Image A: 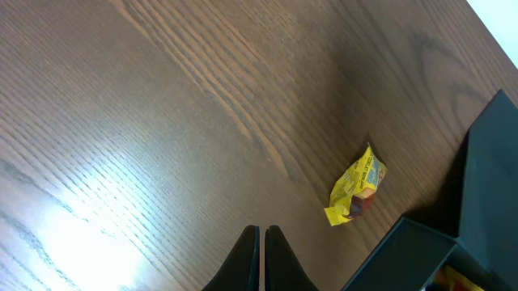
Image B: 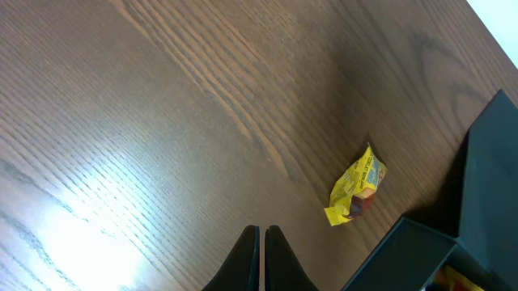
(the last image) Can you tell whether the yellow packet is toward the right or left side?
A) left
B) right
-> B)
